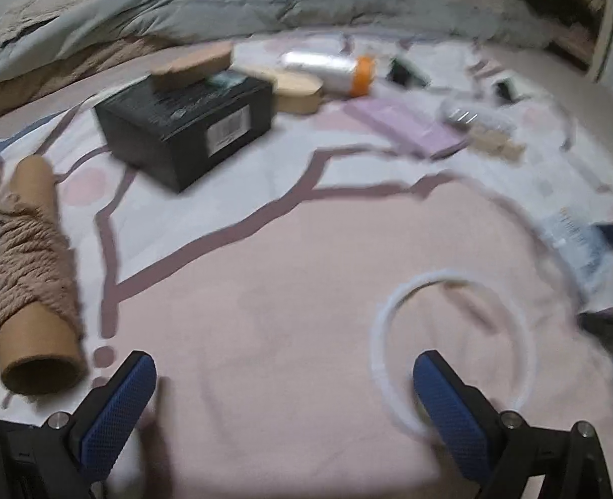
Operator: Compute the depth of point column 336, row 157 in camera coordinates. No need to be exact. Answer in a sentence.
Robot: From the viewpoint of this photo, point column 336, row 157 is 21cm away.
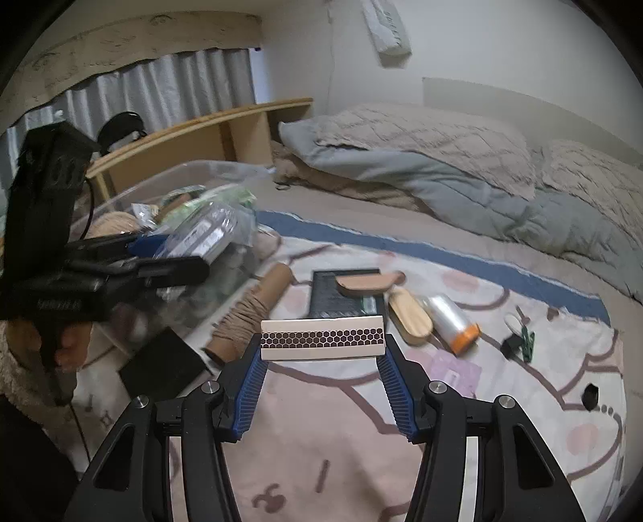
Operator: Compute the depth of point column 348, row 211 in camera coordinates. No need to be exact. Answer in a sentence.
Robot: From the viewpoint of this photo, point column 348, row 211 is 65cm away.
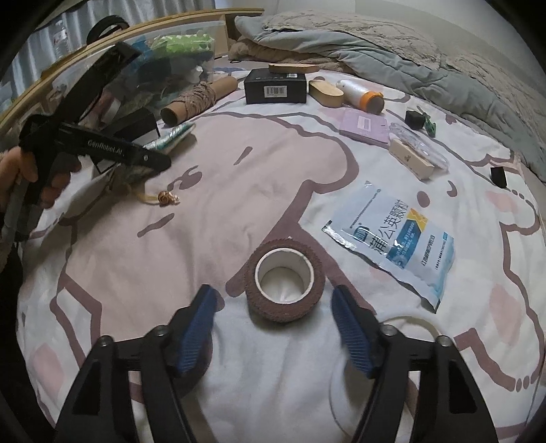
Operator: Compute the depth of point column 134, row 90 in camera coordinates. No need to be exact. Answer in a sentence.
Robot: From the viewpoint of this photo, point column 134, row 90 is 26cm away.
